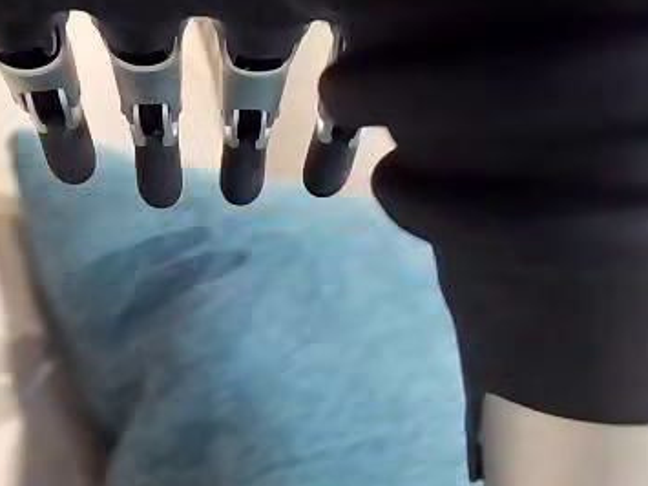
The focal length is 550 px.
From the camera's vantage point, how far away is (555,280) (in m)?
0.058

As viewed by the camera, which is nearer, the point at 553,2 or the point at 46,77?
the point at 553,2

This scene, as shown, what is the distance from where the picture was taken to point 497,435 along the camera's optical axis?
0.242ft

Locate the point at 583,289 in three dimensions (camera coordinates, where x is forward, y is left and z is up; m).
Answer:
(0.057, -0.025, -0.005)

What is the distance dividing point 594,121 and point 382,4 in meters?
0.022

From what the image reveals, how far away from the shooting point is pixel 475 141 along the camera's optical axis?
0.053m

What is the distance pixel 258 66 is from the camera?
0.133m

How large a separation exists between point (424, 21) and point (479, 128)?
1.1cm

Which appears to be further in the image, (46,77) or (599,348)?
(46,77)

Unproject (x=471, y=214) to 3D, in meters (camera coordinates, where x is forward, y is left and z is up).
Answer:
(0.056, -0.014, 0.003)

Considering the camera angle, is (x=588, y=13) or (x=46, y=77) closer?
(x=588, y=13)

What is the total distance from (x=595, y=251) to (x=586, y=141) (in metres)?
0.011

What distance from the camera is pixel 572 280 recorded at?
0.057 m

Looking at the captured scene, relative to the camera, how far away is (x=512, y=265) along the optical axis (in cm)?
5.9

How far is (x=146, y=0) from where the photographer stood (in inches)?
3.18

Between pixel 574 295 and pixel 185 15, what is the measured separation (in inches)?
2.63

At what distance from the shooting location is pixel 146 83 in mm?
136

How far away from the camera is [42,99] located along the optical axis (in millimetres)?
130

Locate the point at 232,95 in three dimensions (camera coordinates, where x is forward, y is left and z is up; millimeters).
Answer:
(146, 24, 39)

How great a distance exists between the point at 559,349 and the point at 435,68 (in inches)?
1.28
